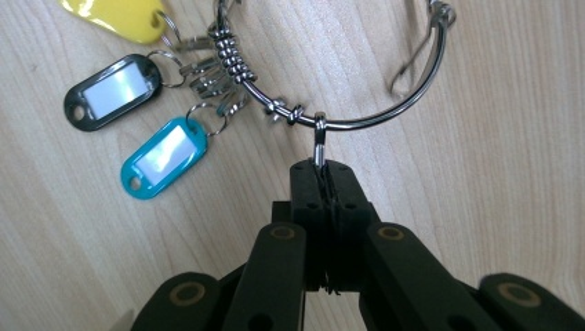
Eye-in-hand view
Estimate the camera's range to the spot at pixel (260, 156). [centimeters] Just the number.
14.4
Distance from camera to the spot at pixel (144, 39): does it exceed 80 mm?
Yes.
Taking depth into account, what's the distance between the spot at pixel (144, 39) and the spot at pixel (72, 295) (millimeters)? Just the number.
137
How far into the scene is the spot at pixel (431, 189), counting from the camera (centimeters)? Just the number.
15.0
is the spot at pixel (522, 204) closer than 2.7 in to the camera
No.
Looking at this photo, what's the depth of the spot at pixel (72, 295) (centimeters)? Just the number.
15.7
